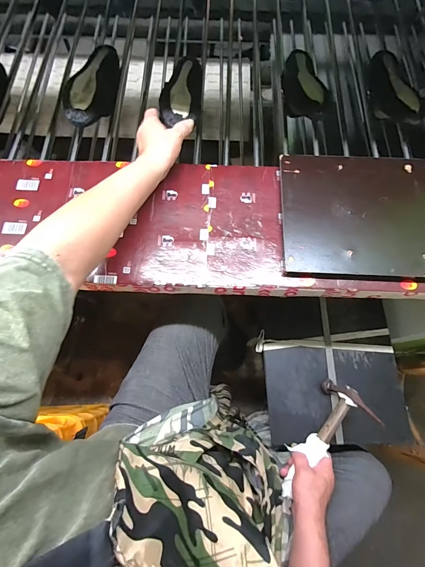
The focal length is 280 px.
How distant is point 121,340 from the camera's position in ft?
3.858

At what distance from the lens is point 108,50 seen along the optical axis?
2.088 ft

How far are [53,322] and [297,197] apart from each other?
0.428 meters

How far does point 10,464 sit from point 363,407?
0.554 m

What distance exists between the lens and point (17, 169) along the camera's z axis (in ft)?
1.821

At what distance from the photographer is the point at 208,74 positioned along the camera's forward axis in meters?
1.213

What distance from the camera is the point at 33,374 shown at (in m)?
0.232

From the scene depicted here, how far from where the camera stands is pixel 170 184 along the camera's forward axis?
53.3cm

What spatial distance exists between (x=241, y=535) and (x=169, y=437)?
20.4cm

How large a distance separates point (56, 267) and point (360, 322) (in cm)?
64.7

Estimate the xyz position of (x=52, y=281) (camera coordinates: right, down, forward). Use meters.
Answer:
(-0.178, -0.002, 0.313)

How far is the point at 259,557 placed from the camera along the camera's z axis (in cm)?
29.8

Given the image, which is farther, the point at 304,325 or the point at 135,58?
the point at 135,58

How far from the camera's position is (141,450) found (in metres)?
0.337

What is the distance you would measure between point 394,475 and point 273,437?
799mm

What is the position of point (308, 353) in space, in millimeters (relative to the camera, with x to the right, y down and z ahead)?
(222, 162, 651)

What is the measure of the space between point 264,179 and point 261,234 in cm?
12.1

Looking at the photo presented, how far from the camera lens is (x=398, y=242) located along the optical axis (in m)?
0.482

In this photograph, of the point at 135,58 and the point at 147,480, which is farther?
the point at 135,58

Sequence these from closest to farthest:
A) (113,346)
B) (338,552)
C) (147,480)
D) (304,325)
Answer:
(147,480) < (338,552) < (304,325) < (113,346)

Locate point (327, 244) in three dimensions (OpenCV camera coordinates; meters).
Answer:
(0.195, -0.065, 0.476)

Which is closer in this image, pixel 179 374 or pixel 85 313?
pixel 179 374

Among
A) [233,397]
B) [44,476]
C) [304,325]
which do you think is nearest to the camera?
[44,476]
